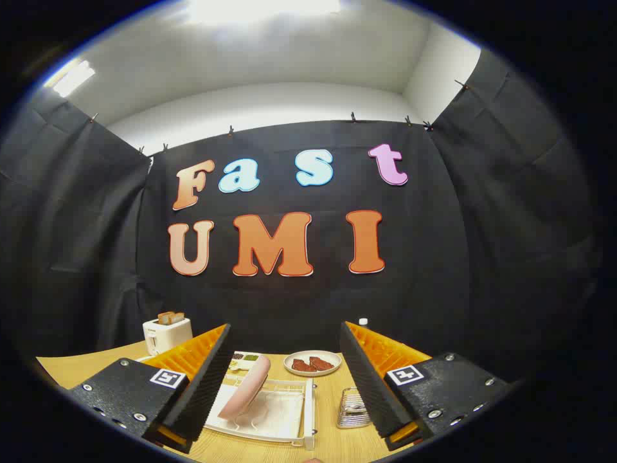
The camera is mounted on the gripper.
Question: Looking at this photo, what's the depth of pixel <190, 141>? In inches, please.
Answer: Its depth is about 45 inches.

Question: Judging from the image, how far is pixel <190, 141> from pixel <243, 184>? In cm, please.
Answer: 68 centimeters or so.

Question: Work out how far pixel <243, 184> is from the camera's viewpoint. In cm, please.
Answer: 96 centimeters.

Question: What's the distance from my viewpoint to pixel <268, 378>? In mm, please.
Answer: Looks like 466 millimeters.

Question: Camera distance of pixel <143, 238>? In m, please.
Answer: Depth: 0.92 meters.

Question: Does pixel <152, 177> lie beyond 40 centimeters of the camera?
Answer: yes

